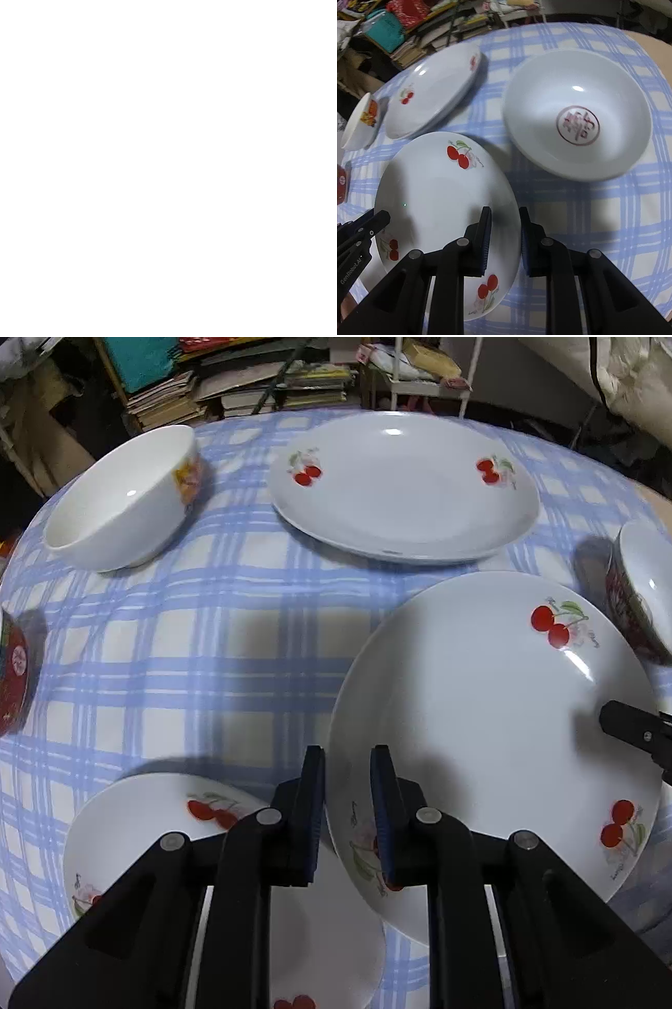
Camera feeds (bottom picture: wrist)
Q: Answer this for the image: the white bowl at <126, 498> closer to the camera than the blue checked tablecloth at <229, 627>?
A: Nope
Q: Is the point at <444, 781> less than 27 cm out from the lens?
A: Yep
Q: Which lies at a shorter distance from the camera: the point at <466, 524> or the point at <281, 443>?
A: point at <466, 524>
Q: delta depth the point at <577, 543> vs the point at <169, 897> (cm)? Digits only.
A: 13.9
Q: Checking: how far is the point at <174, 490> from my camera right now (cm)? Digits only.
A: 15.4
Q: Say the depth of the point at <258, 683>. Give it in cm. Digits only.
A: 16.5
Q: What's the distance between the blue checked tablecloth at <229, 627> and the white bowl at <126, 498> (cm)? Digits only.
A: 17.4
